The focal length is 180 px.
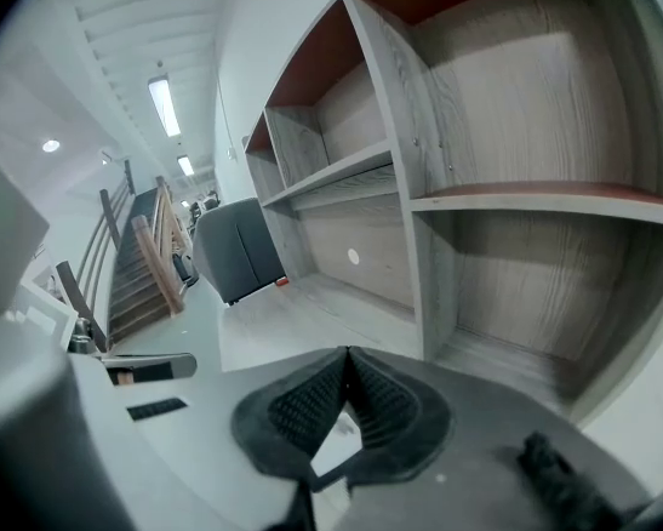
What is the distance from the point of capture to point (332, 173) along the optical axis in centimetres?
24.7

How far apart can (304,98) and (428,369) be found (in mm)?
517

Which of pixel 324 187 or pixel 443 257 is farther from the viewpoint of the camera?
pixel 324 187

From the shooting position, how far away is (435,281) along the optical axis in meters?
0.220

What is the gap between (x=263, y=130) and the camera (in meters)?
0.442

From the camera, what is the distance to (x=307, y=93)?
313mm

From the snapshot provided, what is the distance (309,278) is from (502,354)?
672 mm

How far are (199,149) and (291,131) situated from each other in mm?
4135

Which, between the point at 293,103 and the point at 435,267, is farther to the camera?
the point at 293,103

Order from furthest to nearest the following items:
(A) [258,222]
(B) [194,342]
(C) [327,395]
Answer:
1. (B) [194,342]
2. (A) [258,222]
3. (C) [327,395]

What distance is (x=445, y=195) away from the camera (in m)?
0.138

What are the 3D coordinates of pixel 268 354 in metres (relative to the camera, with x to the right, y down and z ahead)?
(-0.155, 0.215, 0.413)

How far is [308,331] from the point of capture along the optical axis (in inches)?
17.92

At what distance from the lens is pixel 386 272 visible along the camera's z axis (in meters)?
0.439

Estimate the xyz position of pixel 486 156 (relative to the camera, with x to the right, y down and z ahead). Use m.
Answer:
(0.197, -0.141, 0.163)

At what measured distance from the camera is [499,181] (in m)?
0.163

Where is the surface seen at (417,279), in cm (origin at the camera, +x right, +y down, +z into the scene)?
(10.0, 1.7, 19.7)

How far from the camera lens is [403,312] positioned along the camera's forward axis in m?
0.410

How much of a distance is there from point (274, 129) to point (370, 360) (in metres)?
0.466

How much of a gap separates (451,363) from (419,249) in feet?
0.729

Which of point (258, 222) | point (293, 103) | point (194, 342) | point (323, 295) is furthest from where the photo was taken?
point (194, 342)

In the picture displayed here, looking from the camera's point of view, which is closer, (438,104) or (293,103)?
(438,104)

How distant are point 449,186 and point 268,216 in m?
0.622
